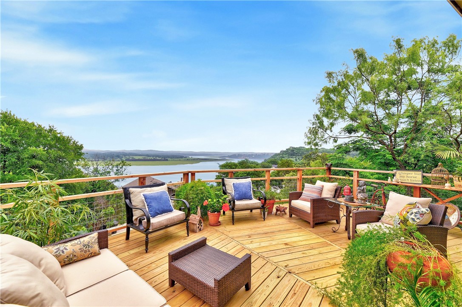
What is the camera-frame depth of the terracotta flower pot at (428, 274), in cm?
102.8
